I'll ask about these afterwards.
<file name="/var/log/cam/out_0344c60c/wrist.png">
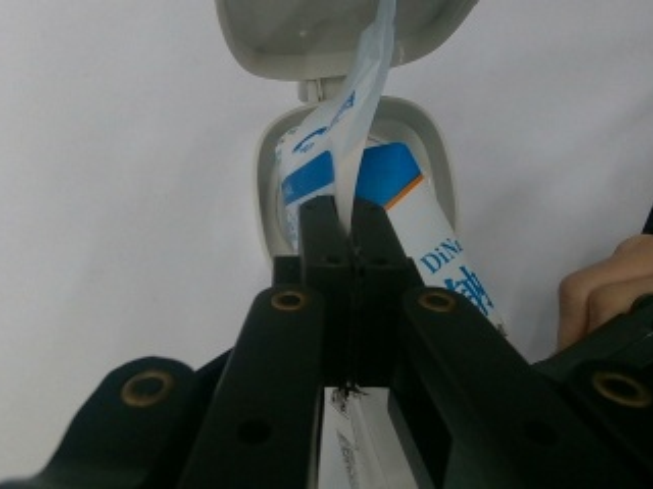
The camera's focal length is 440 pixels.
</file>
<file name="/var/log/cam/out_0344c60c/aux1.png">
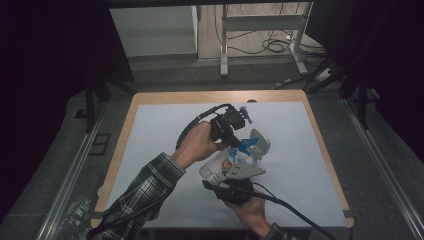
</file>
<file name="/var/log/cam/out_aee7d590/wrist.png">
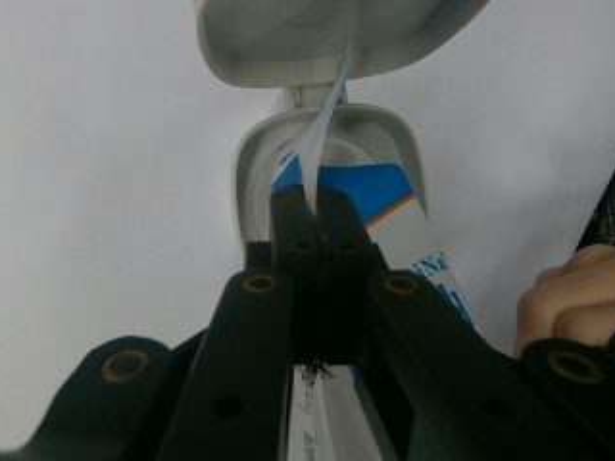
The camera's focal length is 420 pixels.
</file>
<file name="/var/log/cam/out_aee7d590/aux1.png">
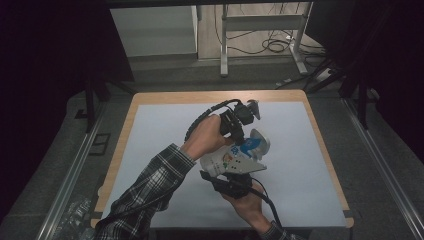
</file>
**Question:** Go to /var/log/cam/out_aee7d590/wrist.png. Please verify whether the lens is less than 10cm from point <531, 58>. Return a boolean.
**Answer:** False

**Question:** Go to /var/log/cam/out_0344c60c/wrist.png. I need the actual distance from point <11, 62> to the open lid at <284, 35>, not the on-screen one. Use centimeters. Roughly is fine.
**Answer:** 22

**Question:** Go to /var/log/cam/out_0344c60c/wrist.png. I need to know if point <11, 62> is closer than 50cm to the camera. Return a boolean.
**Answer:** True

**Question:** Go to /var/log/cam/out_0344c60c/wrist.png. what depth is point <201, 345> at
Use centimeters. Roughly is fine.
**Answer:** 26

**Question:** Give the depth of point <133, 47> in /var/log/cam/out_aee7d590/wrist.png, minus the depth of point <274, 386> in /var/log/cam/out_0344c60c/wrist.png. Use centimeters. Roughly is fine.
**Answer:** 18

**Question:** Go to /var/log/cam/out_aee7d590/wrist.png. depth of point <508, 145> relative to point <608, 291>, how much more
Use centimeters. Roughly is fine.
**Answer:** 12

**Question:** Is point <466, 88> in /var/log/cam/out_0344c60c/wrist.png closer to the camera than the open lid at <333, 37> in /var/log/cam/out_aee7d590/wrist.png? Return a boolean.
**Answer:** False

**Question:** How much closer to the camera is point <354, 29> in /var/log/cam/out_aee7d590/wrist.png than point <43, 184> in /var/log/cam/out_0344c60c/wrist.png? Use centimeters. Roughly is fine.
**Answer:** 12

